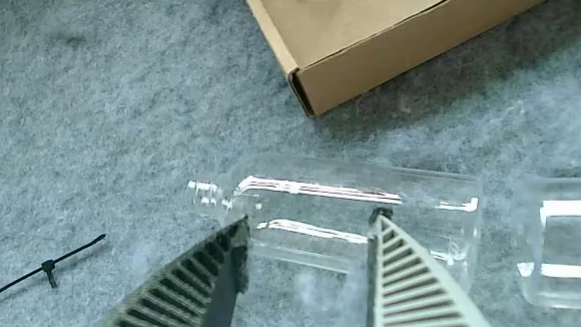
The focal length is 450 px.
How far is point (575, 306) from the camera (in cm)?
15.8
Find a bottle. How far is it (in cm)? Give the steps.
Position in the image: (308, 207)
Edge pixels: (186, 193), (478, 234)
Size in pixels = sqrt((478 - 186)^2 + (234 - 193)^2) = 295 px
Real size ≈ 12.8 cm
Depth = focal length * real size / size in pixels = 450 * 12.8 / 295 = 19.5 cm
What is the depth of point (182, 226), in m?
0.214
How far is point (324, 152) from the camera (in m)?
0.203
